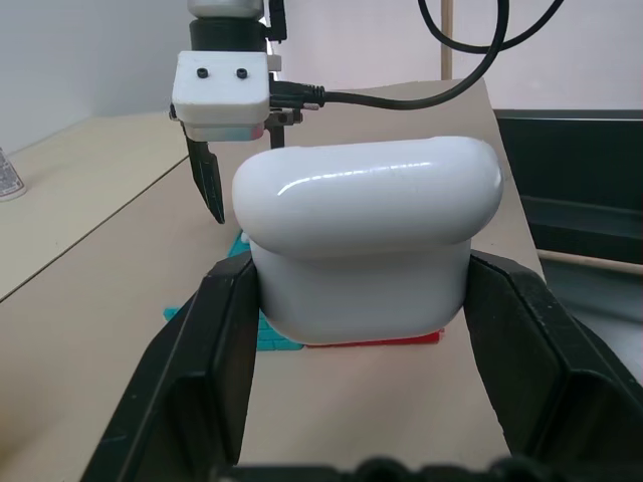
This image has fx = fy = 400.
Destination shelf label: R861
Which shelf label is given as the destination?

The destination shelf label is R861.

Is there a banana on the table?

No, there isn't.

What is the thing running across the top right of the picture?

A black cable

Checking: how far is point (154, 368) from my camera right now? Roughly is fine. Spell it out.

Six centimetres.

The case located at (367, 242) — depth? Roughly is fine. Spell it out.

Eight centimetres.

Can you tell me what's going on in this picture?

A black gripper holds a glossy white rounded object above a beige table, with another robot arm and some teal and red items behind it.

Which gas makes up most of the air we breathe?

Nitrogen

